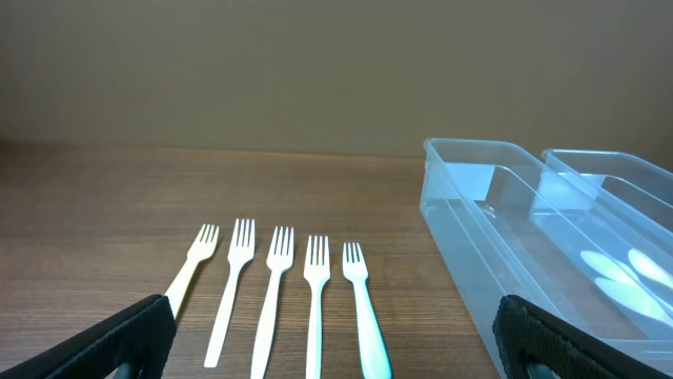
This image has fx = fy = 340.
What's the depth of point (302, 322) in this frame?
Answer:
303 millimeters
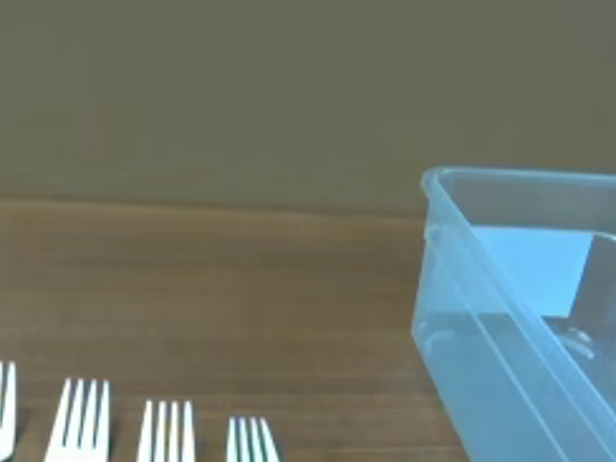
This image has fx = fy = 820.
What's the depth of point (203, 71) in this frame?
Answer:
591 millimeters
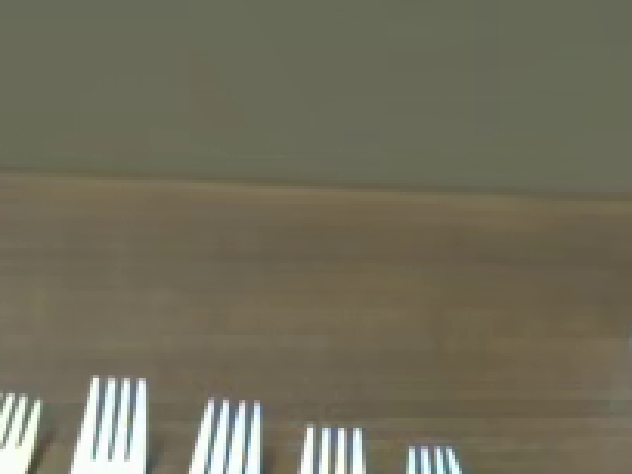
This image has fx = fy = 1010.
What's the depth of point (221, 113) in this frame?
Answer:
621 millimeters
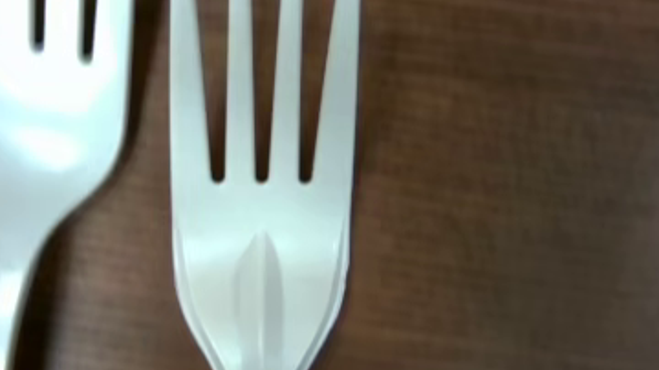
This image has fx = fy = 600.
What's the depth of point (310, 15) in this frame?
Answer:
87 millimeters
